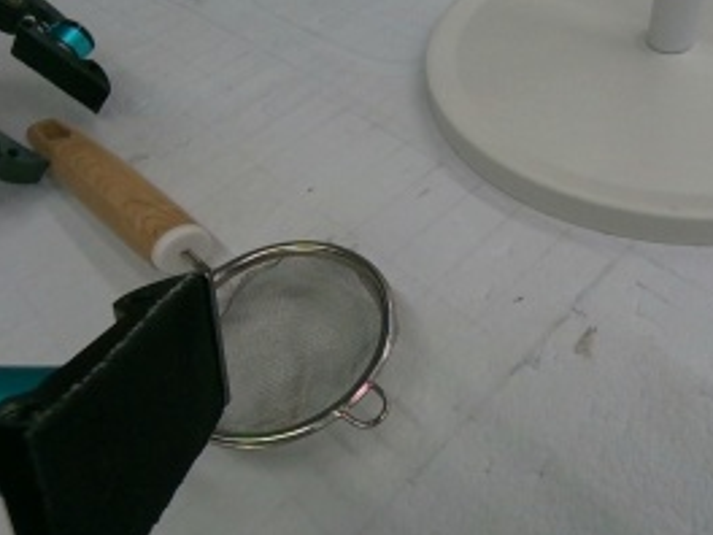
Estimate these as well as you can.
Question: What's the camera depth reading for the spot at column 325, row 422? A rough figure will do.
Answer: approx. 0.16 meters

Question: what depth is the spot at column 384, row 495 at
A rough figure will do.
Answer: approx. 0.15 meters

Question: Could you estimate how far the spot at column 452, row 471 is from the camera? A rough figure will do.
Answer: approx. 0.15 meters

